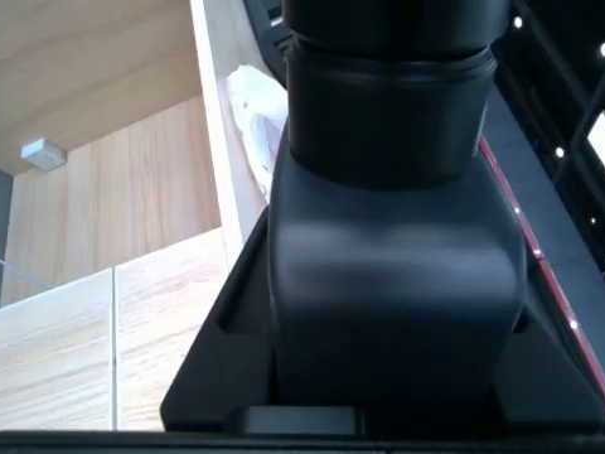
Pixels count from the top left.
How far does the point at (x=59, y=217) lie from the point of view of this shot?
1.33 metres.

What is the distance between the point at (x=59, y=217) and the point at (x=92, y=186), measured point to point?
0.14 metres.

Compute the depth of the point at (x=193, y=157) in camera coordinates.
1.21 metres.

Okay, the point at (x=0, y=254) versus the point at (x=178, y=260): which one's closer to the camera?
The point at (x=178, y=260).

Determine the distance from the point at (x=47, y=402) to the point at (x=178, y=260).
0.18 metres.

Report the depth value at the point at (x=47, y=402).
0.41 metres.

